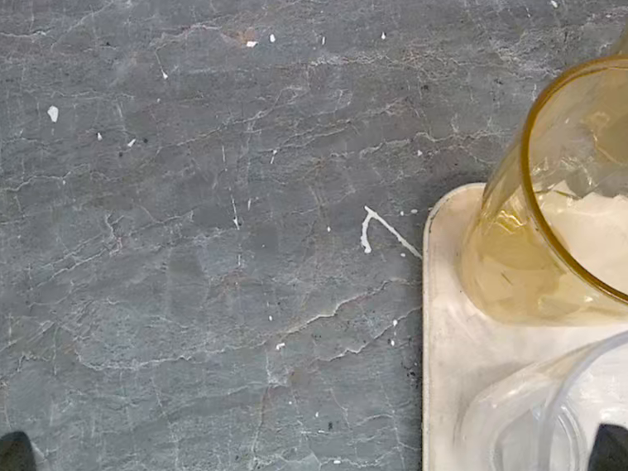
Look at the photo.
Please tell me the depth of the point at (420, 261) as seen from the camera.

about 0.318 meters

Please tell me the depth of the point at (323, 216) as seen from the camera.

about 0.324 meters

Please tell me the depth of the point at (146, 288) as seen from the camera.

about 0.315 meters

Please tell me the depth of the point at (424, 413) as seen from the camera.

about 0.292 meters

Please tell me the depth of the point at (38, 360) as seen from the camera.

about 0.307 meters

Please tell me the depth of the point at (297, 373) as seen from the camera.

about 0.305 meters

